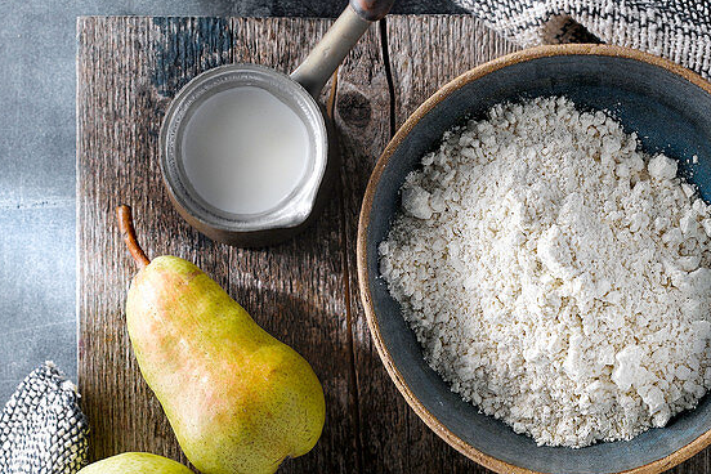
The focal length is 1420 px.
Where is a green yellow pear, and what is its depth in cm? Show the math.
Pixel: (218, 372)
Edge pixels: (119, 211), (282, 460)
Span in the image = √((282 - 119)² + (460 - 211)²) = 298 px
Actual span ≈ 12.2 cm
Depth = focal length · actual span / span in the image = 1420 · 12.2 / 298 = 58.1 cm
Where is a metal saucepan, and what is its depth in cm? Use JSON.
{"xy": [318, 70], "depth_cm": 57.8}
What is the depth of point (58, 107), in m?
0.736
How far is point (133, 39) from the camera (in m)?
0.632
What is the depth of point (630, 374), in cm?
56.6
